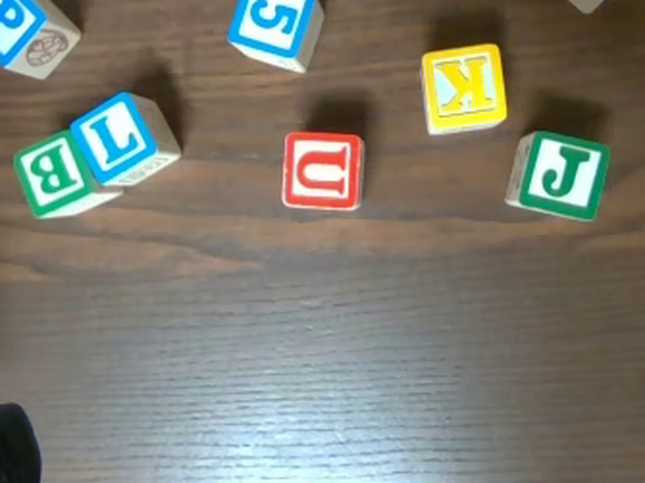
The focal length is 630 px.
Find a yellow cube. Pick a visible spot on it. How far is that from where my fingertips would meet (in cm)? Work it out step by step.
Where the fingertips would meet: at (329, 438), depth: about 9.5 cm
Yellow cube: at (463, 70), depth: about 24.4 cm
Forward = object depth - fingertip depth = 24.4 - 9.5 = 14.9 cm
Right of the fingertips: about 5.2 cm
Down from the fingertips: about -8.9 cm
Total distance = sqrt(forward^2 + right^2 + down^2) = sqrt(14.9^2 + 5.2^2 + (-8.9)^2) = 18.1 cm
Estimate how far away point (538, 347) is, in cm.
27.3
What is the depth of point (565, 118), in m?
0.269
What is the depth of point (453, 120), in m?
0.245
